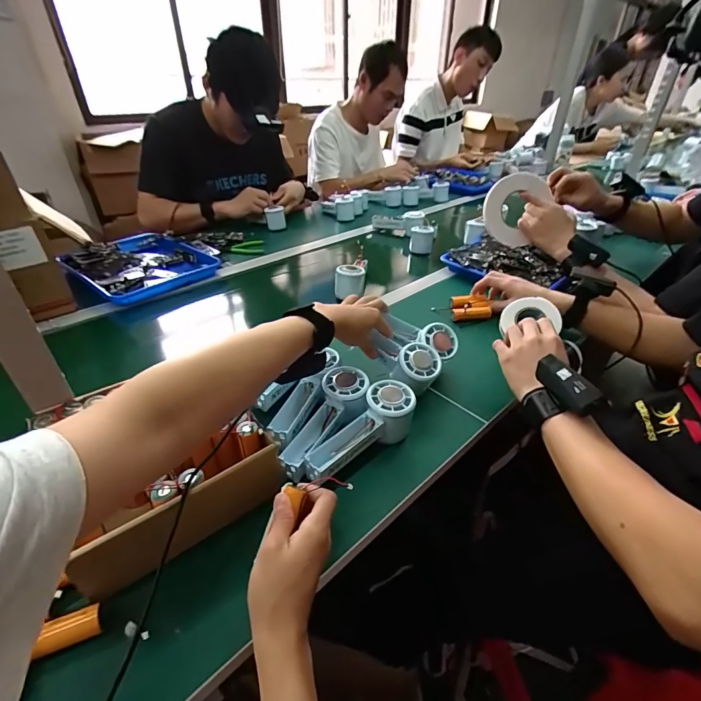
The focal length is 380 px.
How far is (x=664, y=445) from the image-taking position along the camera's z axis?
0.471 m

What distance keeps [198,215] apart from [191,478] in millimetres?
953

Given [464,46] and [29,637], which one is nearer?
[29,637]

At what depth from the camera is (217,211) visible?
42.14 inches

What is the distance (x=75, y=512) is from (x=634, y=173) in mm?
2005

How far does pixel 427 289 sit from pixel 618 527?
0.591m

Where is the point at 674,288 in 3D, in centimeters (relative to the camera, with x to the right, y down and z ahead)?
(54.2, -10.3, 64.2)

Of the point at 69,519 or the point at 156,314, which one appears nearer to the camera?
the point at 69,519

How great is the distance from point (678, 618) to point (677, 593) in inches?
0.64

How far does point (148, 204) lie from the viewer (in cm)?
110.4

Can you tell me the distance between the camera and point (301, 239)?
3.485 ft

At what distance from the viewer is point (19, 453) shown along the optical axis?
19.6 cm

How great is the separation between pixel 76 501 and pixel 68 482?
1.1cm

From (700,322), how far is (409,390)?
47.2 cm

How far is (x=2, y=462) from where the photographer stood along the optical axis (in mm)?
191

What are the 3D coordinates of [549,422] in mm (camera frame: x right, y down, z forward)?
(218, 79, 421)

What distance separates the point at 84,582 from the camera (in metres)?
0.304

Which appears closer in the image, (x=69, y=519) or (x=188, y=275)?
(x=69, y=519)

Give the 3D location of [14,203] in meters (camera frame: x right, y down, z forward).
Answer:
(-0.538, -0.235, 0.616)

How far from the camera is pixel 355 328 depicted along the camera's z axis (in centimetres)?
46.6

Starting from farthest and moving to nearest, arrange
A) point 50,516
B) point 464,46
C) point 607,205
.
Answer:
1. point 464,46
2. point 607,205
3. point 50,516

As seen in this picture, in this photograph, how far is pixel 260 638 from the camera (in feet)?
0.898

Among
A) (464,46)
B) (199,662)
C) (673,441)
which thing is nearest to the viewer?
(199,662)
